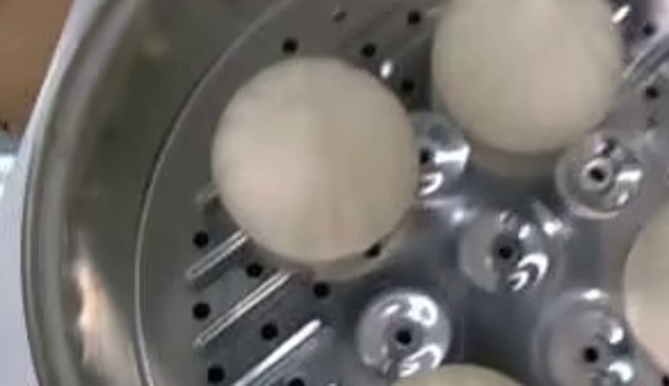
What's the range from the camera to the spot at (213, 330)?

The depth is 29.0 centimeters.

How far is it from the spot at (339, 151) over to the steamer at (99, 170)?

My estimate is 7.8 centimeters.

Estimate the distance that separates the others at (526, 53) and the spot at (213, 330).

About 15.4 centimeters apart.

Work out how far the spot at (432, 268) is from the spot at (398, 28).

My estimate is 10.4 centimeters.

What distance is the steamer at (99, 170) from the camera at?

26.6 centimeters.

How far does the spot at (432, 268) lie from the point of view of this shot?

Approximately 28.9 centimeters.

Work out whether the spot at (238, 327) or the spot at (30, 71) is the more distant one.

The spot at (30, 71) is deeper.

